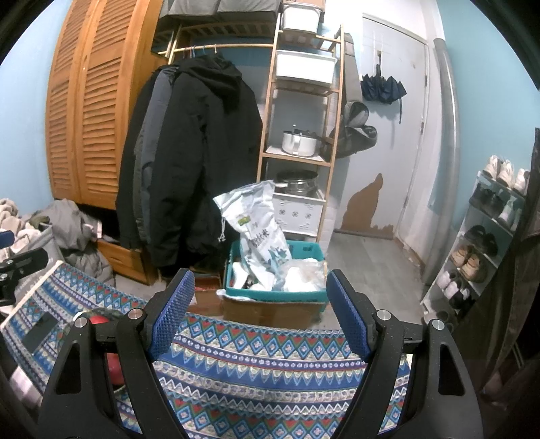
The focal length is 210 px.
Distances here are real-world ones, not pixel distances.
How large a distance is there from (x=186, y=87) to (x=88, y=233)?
0.81 m

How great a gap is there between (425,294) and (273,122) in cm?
149.1

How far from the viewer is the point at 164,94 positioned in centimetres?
56.4

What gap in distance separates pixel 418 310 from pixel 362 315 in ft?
4.52

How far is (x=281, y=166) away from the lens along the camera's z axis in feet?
3.45

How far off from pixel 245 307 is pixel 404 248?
1.64m

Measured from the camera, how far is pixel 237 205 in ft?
2.06

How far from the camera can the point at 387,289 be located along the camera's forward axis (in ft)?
3.69

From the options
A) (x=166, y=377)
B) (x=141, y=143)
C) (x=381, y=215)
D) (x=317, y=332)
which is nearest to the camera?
(x=166, y=377)

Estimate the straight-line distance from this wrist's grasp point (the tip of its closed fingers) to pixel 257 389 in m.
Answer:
0.36

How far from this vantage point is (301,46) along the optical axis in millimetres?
769

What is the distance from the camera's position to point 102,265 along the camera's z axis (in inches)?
33.50

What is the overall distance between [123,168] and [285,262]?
2.194 feet

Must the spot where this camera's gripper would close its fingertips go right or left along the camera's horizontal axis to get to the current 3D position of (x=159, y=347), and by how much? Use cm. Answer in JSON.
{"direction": "left", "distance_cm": 4.1}

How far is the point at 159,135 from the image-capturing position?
56.9cm

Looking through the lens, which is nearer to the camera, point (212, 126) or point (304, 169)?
point (212, 126)

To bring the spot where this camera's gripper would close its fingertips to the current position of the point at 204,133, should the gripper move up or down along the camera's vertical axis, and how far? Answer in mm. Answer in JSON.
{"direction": "up", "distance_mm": 317}

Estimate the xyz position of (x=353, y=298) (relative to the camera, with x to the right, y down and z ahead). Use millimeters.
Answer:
(42, 36, 83)

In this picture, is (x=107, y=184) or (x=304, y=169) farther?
(x=304, y=169)

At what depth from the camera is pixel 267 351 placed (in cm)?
39.9

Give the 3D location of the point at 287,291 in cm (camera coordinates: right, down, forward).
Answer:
(7.8, 22.1, 60.2)

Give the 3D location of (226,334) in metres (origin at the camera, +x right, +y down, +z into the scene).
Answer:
(-0.080, 0.266, 0.420)

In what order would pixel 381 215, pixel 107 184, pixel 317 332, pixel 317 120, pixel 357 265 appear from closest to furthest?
pixel 317 332, pixel 107 184, pixel 317 120, pixel 357 265, pixel 381 215

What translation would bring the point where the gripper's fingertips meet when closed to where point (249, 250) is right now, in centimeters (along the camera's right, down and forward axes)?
(-3.9, 6.7, 54.2)

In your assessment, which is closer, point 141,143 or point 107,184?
point 141,143

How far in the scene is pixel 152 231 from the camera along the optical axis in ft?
2.08

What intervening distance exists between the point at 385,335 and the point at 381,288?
1.36 meters
